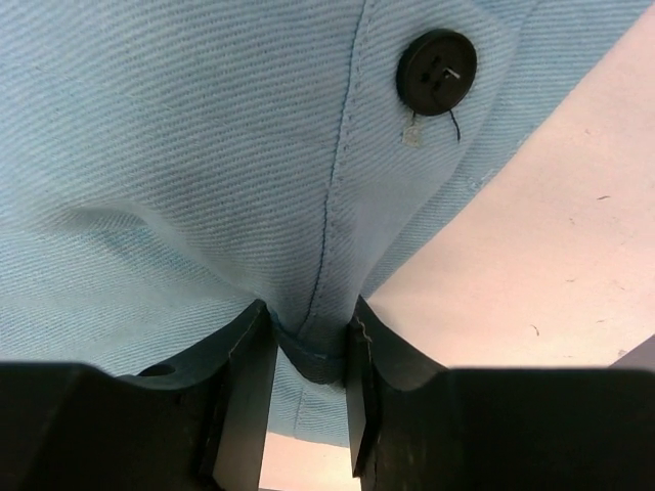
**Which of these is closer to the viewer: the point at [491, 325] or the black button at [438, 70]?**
The closer one is the black button at [438, 70].

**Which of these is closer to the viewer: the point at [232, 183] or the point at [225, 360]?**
The closer one is the point at [225, 360].

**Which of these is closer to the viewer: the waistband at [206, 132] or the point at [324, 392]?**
The closer one is the waistband at [206, 132].

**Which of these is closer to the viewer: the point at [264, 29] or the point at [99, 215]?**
The closer one is the point at [264, 29].

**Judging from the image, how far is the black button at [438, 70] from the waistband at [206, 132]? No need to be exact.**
Straight line: 5 centimeters.

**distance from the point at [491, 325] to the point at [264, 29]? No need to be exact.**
Close to 13 centimeters.

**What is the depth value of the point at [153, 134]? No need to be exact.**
Around 9 centimeters.

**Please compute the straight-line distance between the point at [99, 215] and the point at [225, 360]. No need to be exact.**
Estimated: 6 centimeters.

